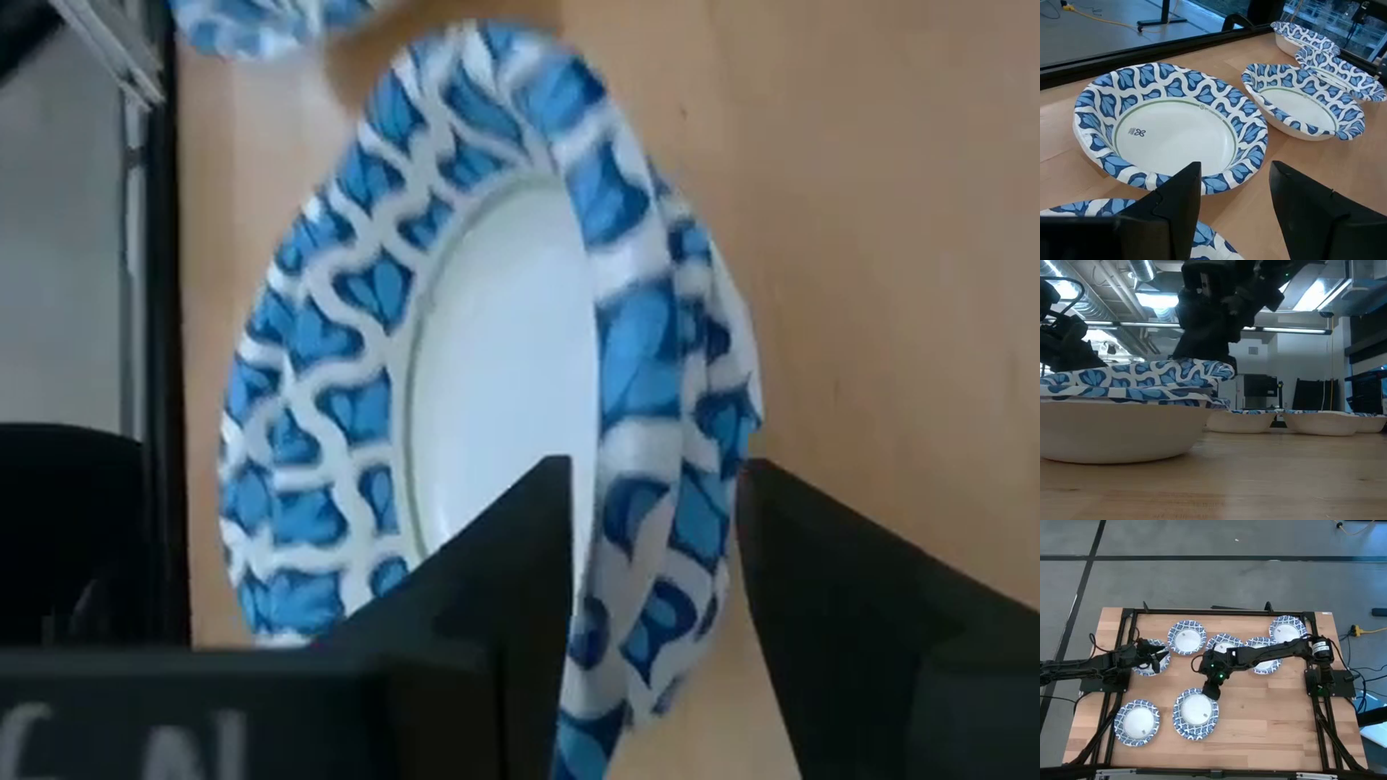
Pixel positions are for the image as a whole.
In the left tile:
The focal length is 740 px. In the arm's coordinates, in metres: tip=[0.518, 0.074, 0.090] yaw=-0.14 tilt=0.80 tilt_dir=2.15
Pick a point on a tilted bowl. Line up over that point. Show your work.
Tilted bowl: at (659, 450)
Going straight down, the gripper lands at: (674, 496)
Offset right in the image ≈ 0.004 m
Offset up in the image ≈ 0.006 m
Image right, in the arm's axes = (cos(yaw), sin(yaw)) = (cos(-0.14), sin(-0.14)) = (0.990, -0.140)
Image up, in the arm's axes = (-sin(yaw), cos(yaw)) = (0.140, 0.990)
Move = offset right × image right + offset up × image up = 0.004 × (0.990, -0.140) + 0.006 × (0.140, 0.990) = (0.005, 0.005) m
Goal = tip + move = (0.518, 0.074) + (0.005, 0.005) = (0.523, 0.079) m
Distance to move = √(0.005² + 0.005²) = 0.007 m
Lined up before the move (within 0.02 m)? 0.007 < 0.02, so yes
